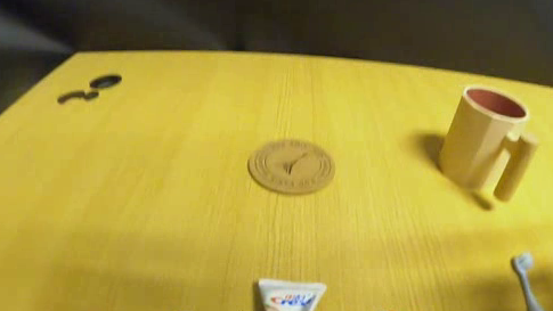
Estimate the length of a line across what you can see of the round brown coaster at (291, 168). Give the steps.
True size: about 8.8 cm
Edges: (249, 167), (333, 167)
Size in pixels = 333 - 249 = 84 px
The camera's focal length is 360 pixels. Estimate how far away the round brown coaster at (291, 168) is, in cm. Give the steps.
Depth = focal length * true size / size in pixels = 360 * 8.8 / 84 = 37.7 cm
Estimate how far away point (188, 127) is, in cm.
42.6
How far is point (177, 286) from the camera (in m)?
0.26
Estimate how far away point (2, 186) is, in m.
0.31
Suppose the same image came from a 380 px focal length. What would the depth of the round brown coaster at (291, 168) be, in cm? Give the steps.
Depth = focal length * true size / size in pixels = 380 * 8.8 / 84 = 39.8 cm
